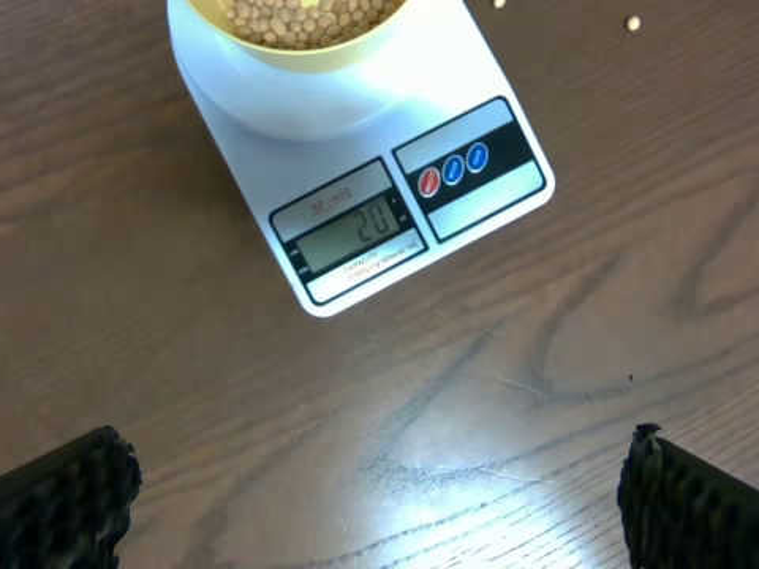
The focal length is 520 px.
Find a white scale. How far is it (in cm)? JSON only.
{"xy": [381, 150], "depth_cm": 26.8}
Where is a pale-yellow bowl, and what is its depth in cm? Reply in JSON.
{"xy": [321, 60], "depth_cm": 22.3}
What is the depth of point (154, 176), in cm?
28.9
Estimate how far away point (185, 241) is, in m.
0.287
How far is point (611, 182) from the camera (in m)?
0.290
